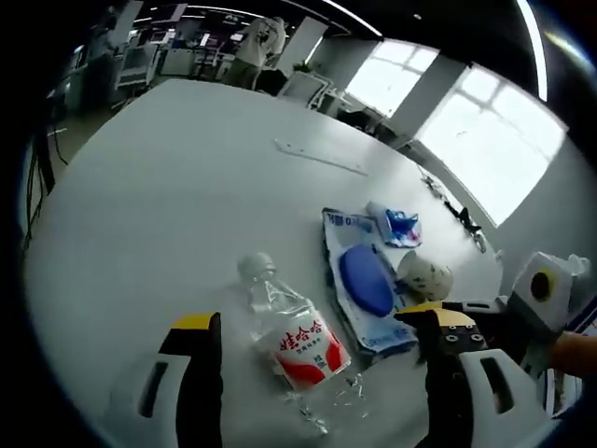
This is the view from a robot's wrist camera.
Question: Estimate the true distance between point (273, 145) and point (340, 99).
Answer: 313.5 centimetres

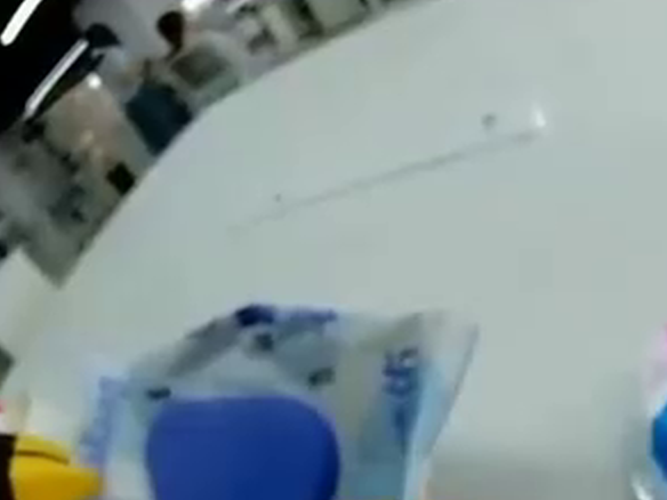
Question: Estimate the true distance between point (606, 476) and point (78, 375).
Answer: 46.7 centimetres

